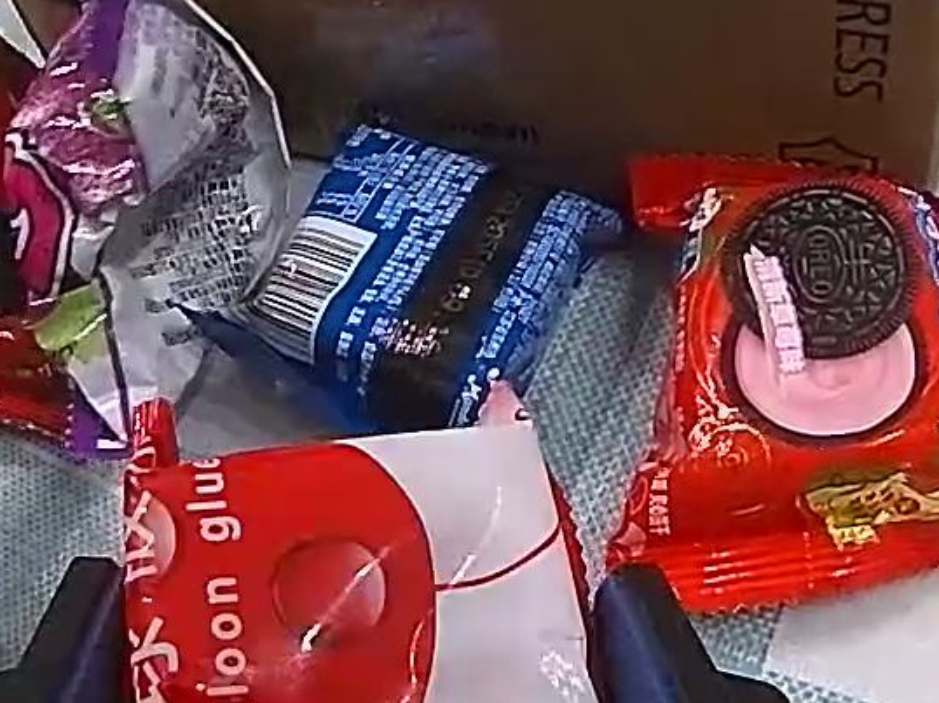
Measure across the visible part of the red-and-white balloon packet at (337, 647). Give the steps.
Physical size ≈ 4.6 cm
Edges: (129, 670), (588, 620)
Size in pixels = √((588 − 129)² + (670 − 620)²) = 462 px
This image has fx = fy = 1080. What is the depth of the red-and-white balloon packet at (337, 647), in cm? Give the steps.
Depth = focal length × physical size / size in pixels = 1080 × 4.6 / 462 = 10.8 cm
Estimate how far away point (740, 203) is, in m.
0.168
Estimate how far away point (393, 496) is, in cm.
11.1
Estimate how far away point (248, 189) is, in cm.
18.8
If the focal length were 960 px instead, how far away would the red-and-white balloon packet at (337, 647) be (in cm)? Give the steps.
Depth = focal length × physical size / size in pixels = 960 × 4.6 / 462 = 9.6 cm
